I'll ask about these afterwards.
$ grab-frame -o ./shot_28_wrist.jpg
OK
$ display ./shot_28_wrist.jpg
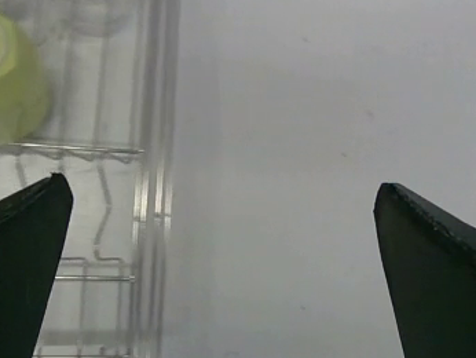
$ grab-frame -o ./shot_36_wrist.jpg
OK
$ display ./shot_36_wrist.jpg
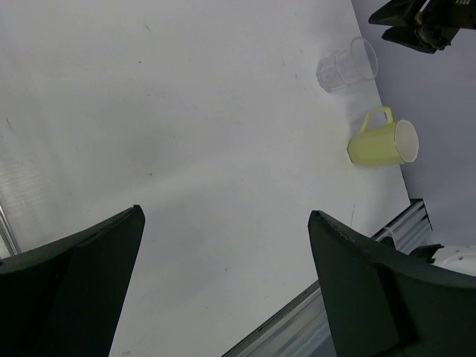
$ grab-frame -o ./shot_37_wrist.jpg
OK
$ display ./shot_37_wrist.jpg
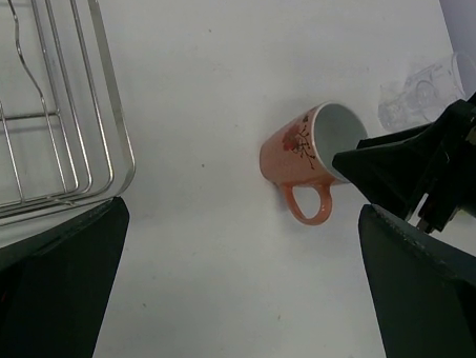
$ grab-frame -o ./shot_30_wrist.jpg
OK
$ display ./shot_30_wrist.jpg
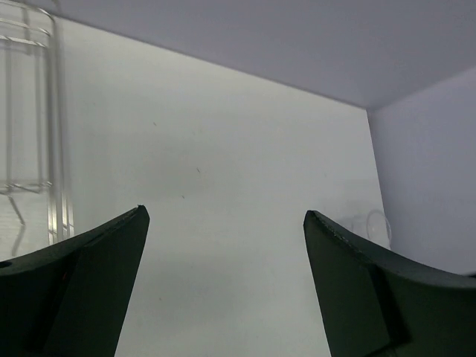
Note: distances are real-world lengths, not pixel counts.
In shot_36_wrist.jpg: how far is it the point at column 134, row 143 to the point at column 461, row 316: 384 millimeters
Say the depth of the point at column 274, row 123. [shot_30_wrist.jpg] 620 millimeters
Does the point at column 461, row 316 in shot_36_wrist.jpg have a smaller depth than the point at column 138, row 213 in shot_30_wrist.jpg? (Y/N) Y
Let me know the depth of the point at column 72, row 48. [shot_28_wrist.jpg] 499 millimeters
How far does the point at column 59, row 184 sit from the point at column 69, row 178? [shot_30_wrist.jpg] 15 millimeters
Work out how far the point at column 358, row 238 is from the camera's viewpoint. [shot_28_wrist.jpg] 545 millimeters
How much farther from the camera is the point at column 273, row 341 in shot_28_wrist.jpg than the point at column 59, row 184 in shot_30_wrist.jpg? 127 millimeters
